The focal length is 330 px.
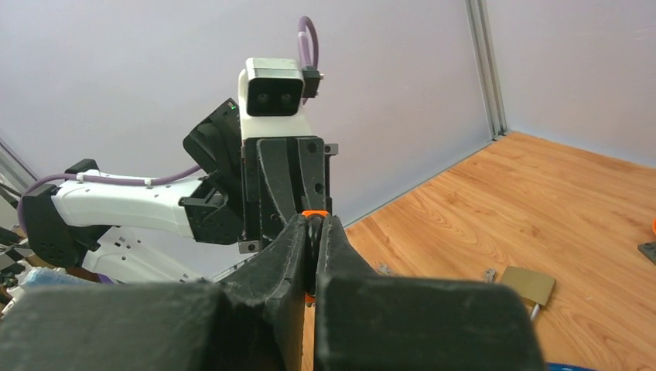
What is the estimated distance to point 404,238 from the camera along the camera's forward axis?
69.2 centimetres

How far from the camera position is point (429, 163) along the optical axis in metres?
0.908

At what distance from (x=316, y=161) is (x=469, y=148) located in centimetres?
79.6

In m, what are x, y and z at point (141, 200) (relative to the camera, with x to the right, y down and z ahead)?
(-0.213, 0.020, 0.385)

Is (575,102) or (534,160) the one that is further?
(534,160)

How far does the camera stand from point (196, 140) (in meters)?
0.324

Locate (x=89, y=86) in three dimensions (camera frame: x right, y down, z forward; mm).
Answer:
(-439, -182, 614)

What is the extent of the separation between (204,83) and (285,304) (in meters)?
0.695

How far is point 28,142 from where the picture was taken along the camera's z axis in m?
0.618

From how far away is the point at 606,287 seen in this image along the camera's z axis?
448mm

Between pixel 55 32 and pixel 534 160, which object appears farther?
pixel 534 160

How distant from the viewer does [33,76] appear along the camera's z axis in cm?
58.4

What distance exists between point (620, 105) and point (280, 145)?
670mm

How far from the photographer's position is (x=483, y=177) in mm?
751

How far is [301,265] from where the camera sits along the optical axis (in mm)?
95

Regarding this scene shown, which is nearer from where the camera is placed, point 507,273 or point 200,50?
point 507,273

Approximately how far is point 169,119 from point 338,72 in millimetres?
375

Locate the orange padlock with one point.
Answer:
[315,213]
